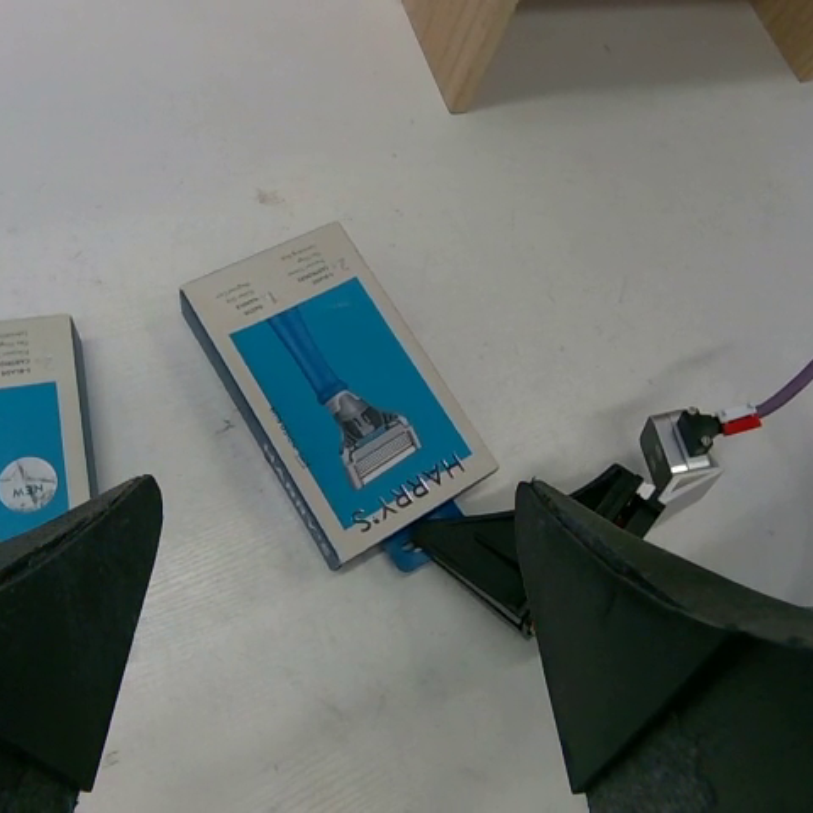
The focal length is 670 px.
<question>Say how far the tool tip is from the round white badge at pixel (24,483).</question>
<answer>25.0 centimetres</answer>
